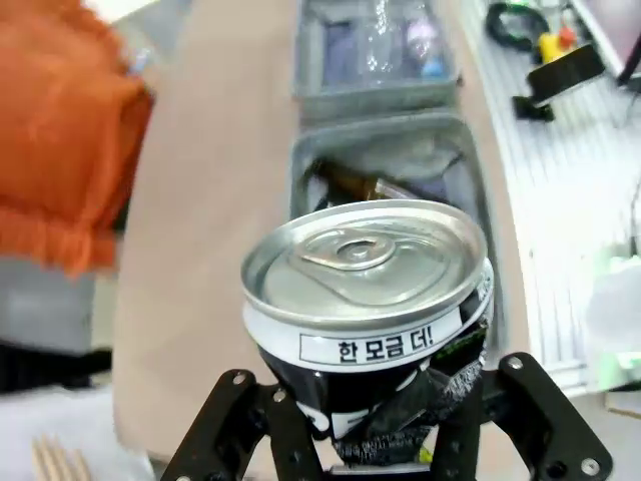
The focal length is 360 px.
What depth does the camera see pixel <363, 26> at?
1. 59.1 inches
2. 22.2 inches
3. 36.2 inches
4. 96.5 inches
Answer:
2. 22.2 inches
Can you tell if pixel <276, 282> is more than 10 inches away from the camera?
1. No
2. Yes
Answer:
1. No
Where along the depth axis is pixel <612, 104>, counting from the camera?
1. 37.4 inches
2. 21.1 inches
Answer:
2. 21.1 inches
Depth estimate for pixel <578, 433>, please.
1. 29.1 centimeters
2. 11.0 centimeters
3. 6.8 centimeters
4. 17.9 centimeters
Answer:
3. 6.8 centimeters
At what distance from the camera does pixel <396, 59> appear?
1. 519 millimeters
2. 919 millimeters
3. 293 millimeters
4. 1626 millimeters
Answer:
1. 519 millimeters
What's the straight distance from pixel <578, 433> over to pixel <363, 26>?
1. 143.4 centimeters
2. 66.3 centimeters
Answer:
2. 66.3 centimeters
